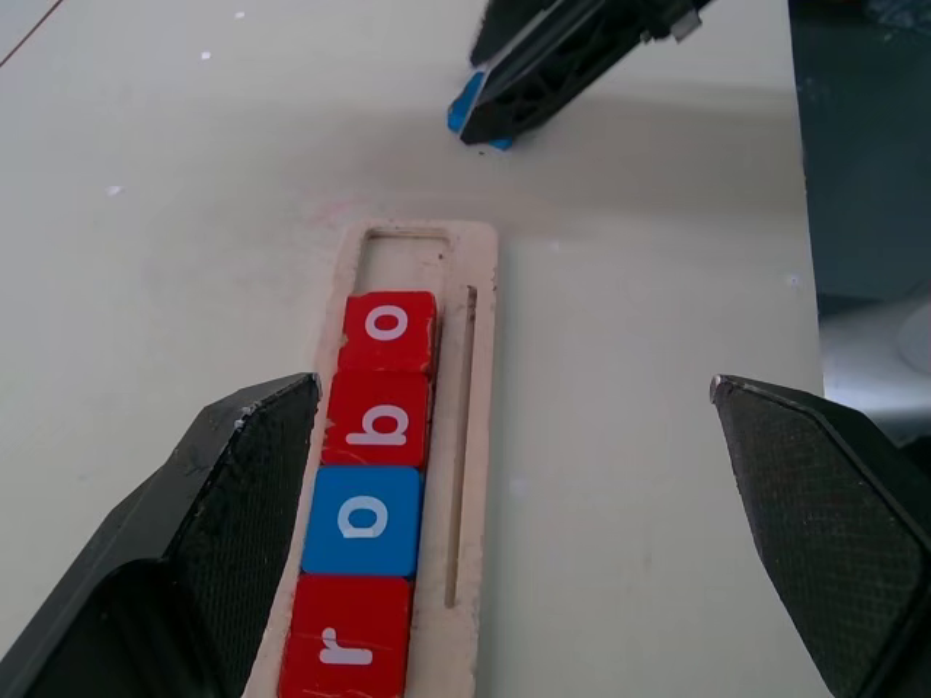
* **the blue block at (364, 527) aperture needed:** 3.1 cm
